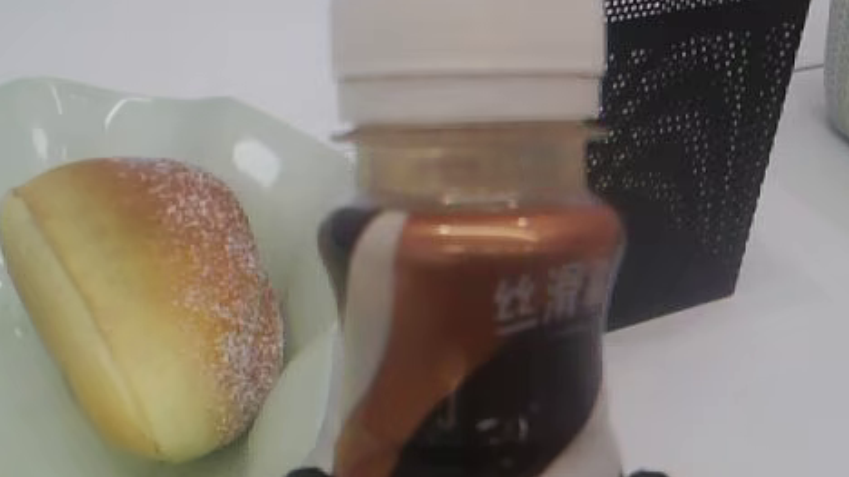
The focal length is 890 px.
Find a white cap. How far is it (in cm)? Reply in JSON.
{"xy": [447, 37], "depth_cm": 8.7}
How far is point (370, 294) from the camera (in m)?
0.09
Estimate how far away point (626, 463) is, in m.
0.26
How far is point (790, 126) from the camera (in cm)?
43.0
